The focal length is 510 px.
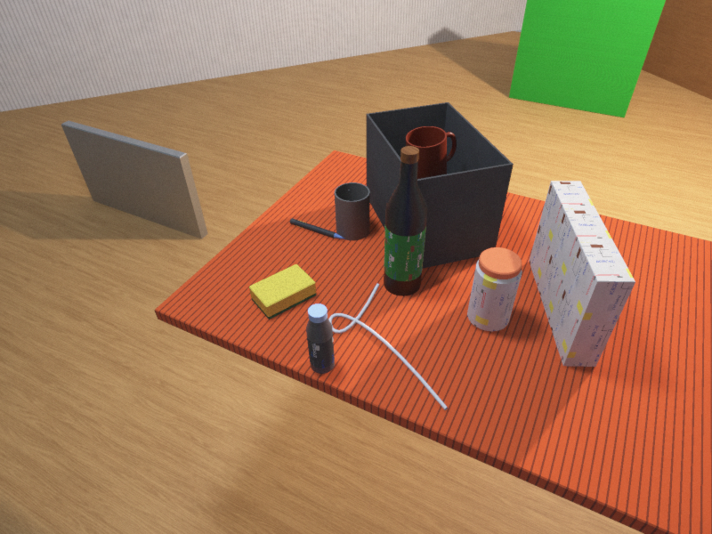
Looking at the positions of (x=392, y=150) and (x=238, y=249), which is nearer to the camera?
(x=392, y=150)

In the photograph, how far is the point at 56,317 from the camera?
210.0 centimetres

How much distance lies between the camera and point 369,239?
1.150 metres

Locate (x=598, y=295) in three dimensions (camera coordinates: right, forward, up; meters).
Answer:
(0.364, 0.762, -0.042)

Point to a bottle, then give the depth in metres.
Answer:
(405,230), 0.903 metres

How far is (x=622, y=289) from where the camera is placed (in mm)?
753

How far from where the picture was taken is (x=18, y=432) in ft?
5.573

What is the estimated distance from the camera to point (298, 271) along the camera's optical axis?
3.333 ft

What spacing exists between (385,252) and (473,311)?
0.197m

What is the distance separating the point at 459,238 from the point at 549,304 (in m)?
0.220

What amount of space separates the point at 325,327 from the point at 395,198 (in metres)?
0.260

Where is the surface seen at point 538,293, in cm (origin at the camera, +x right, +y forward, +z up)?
(36.3, 101.1, -5.2)

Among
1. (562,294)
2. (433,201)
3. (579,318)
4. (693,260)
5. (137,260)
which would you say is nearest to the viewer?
(579,318)

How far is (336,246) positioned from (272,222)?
0.595 feet

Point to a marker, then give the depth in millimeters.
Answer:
[315, 229], 1164 millimeters

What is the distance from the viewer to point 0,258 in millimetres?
2395

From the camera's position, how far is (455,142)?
1100 millimetres

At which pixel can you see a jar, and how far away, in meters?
[494, 288], 0.862 meters

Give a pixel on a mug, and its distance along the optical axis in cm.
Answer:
[352,212], 109.7 cm

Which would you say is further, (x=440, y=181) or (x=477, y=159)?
(x=477, y=159)

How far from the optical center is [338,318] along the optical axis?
3.179 feet
